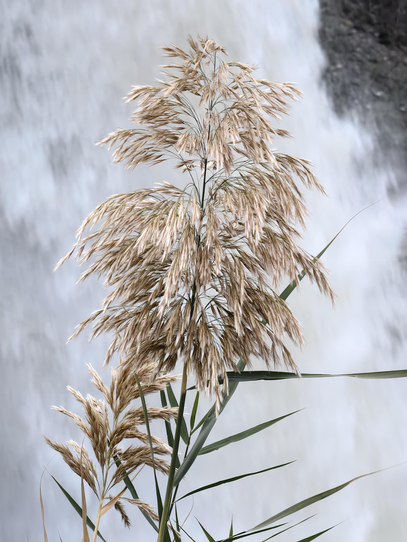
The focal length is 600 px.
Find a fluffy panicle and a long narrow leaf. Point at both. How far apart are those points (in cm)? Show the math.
Fluffy panicle: at (202, 226), depth ≈ 54.9 cm
Long narrow leaf: at (311, 500), depth ≈ 52.9 cm
Difference in the image plane ≈ 26.3 cm
Depth difference = 54.9 - 52.9 = 2.0 cm
Distance = sqrt(difference in the image plane^2 + depth difference^2) = sqrt(26.3^2 + 2.0^2) = 26.4 cm
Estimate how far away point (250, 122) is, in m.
0.53
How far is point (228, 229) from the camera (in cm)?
54.3
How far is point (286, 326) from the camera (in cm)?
52.7
